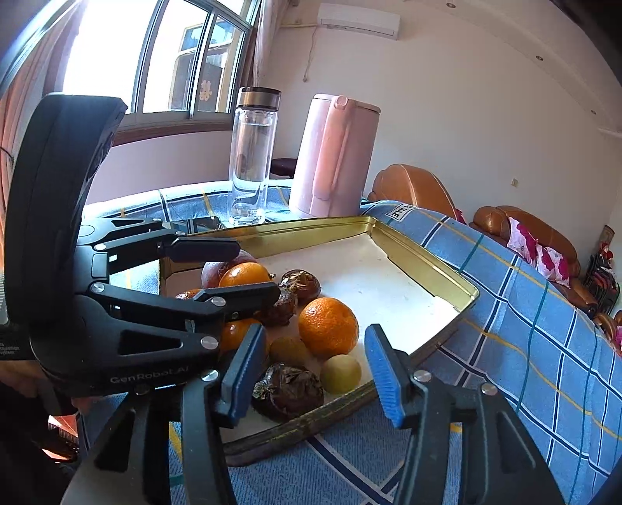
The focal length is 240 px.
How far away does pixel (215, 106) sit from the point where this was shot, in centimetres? I'd say 165.0 cm.
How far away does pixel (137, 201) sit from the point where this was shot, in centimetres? I'd say 32.5 cm.
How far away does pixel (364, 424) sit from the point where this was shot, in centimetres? I'd say 13.8 cm.
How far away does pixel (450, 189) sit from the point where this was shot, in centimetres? I'd say 214.4 cm.
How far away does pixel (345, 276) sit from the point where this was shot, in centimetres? I'd say 27.9 cm.
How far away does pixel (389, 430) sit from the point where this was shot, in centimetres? I'd say 13.4 cm.
